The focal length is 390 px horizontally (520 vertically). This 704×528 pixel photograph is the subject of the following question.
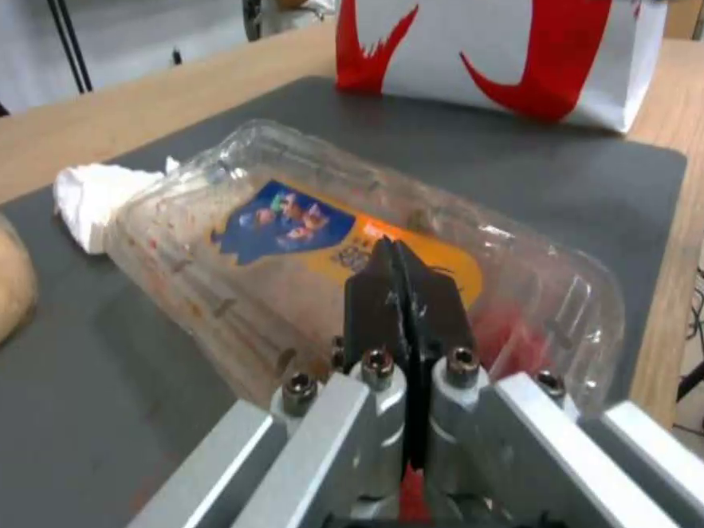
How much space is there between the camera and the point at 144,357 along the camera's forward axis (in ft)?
0.577

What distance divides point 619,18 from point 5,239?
391mm

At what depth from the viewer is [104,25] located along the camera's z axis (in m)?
2.373

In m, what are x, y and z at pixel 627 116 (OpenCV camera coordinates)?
(0.218, -0.087, 0.301)

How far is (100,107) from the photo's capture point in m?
0.467

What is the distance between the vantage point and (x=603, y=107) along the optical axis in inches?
11.79

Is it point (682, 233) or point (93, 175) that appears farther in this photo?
point (93, 175)

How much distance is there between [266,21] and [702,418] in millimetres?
2046

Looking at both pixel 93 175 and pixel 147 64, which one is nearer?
pixel 93 175

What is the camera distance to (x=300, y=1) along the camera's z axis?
1.770 meters

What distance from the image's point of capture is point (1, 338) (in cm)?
18.3

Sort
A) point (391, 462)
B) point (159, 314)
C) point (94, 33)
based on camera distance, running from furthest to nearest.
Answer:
point (94, 33) > point (159, 314) > point (391, 462)

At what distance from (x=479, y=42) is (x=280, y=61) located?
0.338 metres

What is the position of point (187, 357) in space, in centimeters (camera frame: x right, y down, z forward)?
(-7.5, 3.2, 17.8)

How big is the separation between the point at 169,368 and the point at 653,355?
0.680ft

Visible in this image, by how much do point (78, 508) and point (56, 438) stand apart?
0.032 meters

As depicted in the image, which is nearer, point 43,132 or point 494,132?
point 494,132

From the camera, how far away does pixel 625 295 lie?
0.183m

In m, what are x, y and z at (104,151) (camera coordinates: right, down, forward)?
(-0.232, -0.079, 0.365)

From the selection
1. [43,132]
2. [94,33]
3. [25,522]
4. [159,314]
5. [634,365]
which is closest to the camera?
[25,522]

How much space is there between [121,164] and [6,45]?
8.250 ft

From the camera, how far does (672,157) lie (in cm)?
27.4

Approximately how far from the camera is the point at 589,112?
1.001ft
